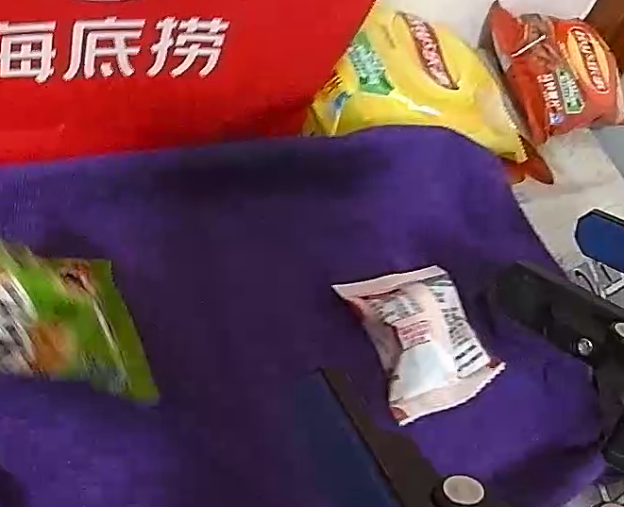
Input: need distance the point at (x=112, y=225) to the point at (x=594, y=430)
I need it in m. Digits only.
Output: 0.260
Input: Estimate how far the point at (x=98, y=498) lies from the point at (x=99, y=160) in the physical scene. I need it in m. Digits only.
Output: 0.135
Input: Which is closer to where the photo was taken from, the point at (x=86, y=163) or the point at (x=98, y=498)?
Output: point at (x=98, y=498)
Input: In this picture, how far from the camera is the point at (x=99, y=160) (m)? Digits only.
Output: 0.226
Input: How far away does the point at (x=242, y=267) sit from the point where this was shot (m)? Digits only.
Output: 0.264
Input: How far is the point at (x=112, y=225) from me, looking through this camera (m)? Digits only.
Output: 0.239
